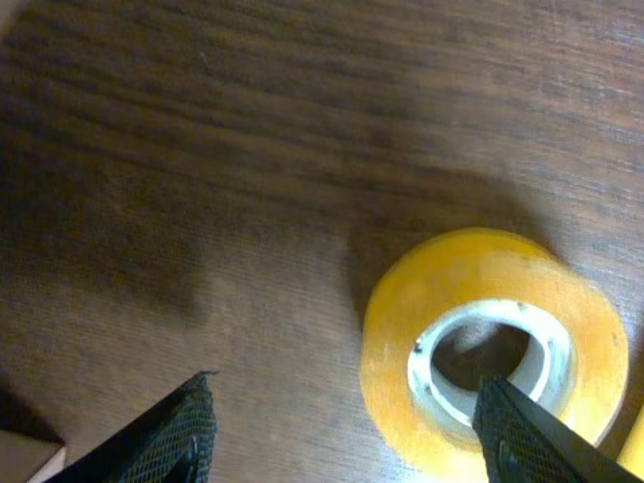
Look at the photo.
Query: Compared with the yellow tape roll located at [568, 322], is the surface at [360, 458] closer to the camera? (yes/no)
Result: No
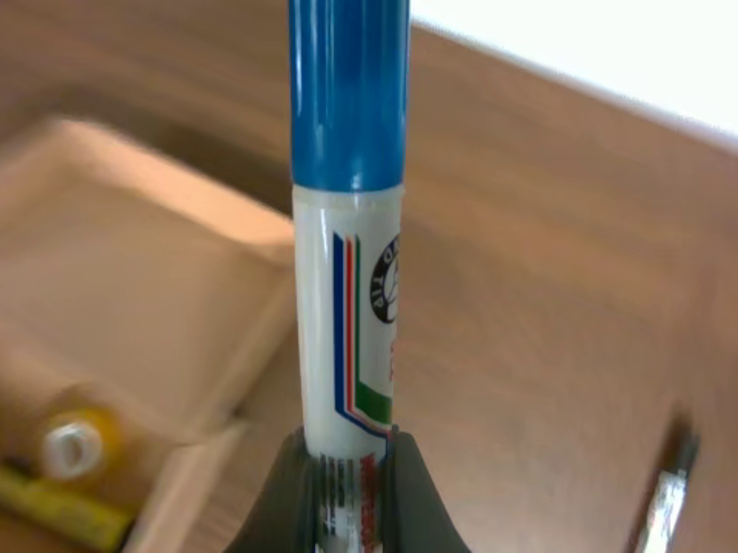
Query: Compared with the surface at [729, 69], is the blue-capped marker located at [349, 277] closer to the camera? (yes/no)
Result: Yes
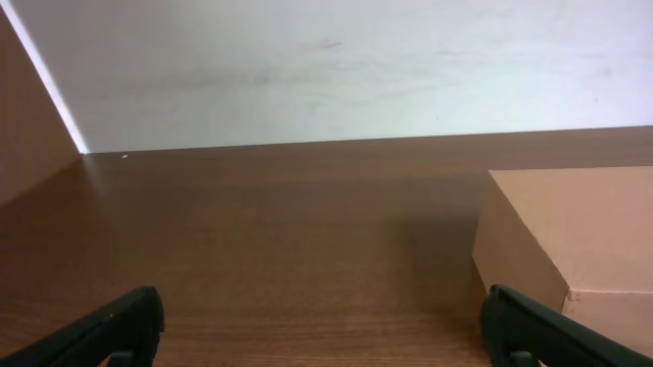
Query: Compared with the surface at [350, 92], is the container located at [582, 234] closer to the camera? (yes/no)
Result: Yes
